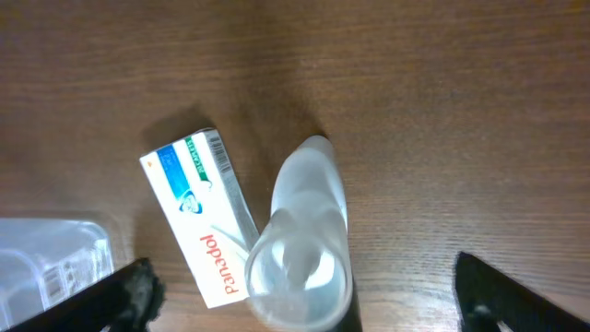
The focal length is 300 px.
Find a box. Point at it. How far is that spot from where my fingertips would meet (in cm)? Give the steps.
Where the fingertips would meet: at (291, 274), depth ~ 9.5 cm
Box: at (187, 167), depth ~ 20.1 cm
Ahead = object depth - fingertip depth = 20.1 - 9.5 = 10.6 cm
Right of the fingertips ~ -7.0 cm
Down from the fingertips ~ -3.3 cm
Distance = sqrt(ahead**2 + right**2 + down**2) = sqrt(10.6**2 + (-7.0)**2 + (-3.3)**2) = 13.1 cm
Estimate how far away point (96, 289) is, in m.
0.07
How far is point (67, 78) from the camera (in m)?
0.23
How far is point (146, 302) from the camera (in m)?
0.09
